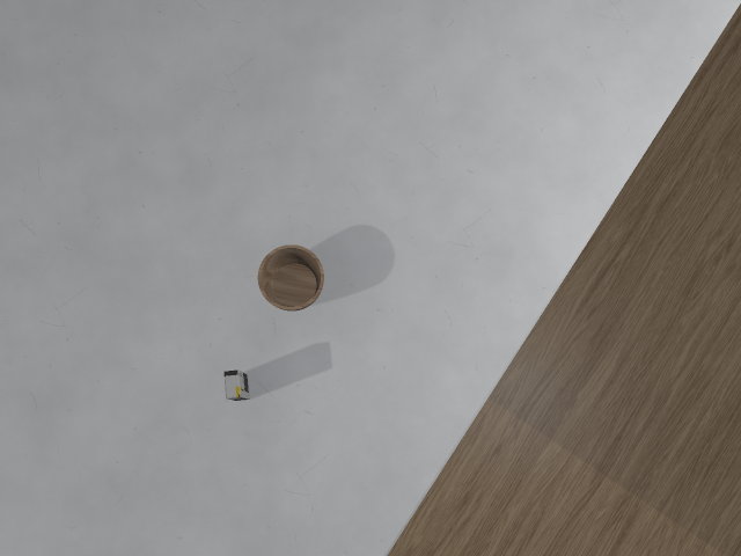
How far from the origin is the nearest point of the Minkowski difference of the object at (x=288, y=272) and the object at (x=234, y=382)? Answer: 5.3 cm
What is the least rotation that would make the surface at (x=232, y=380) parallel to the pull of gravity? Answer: 89 degrees
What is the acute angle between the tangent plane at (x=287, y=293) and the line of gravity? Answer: 90 degrees
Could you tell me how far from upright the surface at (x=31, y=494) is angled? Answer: 90 degrees
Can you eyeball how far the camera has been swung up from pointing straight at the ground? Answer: 10 degrees
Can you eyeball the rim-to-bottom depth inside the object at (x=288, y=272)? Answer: 3.6 cm
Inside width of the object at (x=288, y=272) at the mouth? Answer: 4.4 cm
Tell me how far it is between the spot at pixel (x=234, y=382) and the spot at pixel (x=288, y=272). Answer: 10.4 cm
